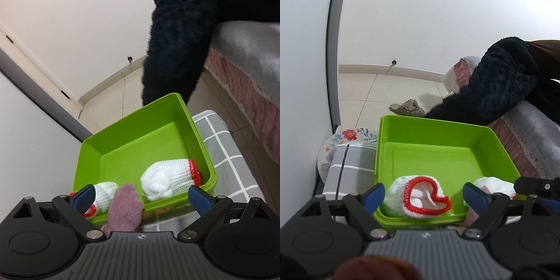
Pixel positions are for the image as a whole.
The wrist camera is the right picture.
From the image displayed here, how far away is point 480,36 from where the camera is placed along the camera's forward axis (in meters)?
1.241

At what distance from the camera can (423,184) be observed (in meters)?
0.177

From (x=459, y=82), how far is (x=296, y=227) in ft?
2.859

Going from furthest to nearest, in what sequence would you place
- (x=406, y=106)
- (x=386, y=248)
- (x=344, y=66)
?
(x=344, y=66), (x=406, y=106), (x=386, y=248)

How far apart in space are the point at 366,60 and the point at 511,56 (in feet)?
4.393

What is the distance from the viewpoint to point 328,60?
424mm

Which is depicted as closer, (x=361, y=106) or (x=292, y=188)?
(x=292, y=188)

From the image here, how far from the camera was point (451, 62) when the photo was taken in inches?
57.01

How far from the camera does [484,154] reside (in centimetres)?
34.7

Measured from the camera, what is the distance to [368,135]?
20.87 inches

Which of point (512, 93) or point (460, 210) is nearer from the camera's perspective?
point (460, 210)

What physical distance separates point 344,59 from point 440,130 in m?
1.460

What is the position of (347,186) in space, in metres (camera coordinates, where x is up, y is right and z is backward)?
(-0.073, -0.119, -0.236)

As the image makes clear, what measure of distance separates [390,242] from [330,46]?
560 millimetres

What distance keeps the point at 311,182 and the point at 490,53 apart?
69.4cm

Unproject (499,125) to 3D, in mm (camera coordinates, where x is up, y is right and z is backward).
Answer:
(61, 309, -579)

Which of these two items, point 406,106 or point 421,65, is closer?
point 406,106

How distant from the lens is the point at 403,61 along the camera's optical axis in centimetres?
142.3

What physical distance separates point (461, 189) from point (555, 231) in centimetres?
23.6

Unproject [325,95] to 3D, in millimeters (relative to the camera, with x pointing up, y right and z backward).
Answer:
(158, -316, -459)

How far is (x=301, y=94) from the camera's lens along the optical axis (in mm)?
307

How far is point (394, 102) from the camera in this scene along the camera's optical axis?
3.645ft

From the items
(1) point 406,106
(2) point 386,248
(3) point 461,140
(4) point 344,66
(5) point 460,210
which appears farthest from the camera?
(4) point 344,66
